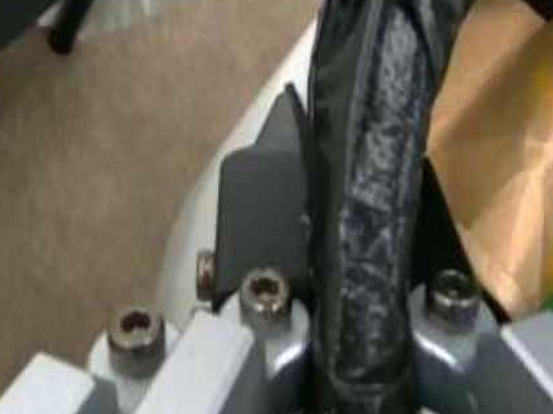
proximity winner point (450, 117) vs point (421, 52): point (421, 52)
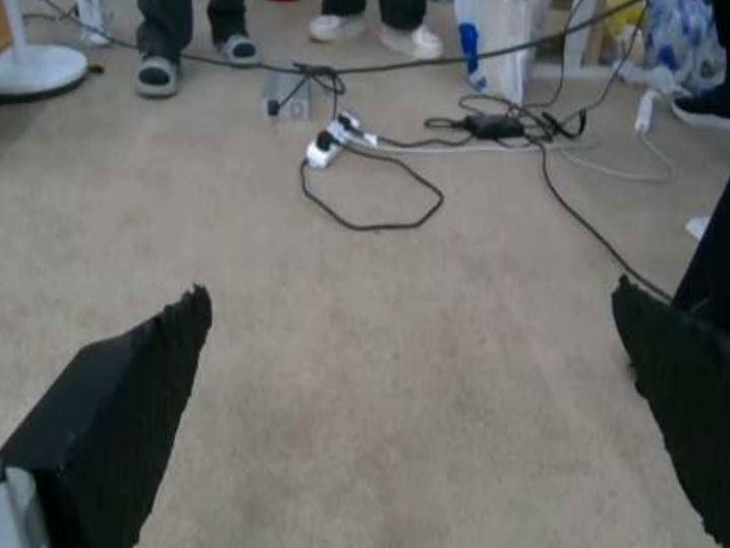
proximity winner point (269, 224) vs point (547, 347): point (547, 347)
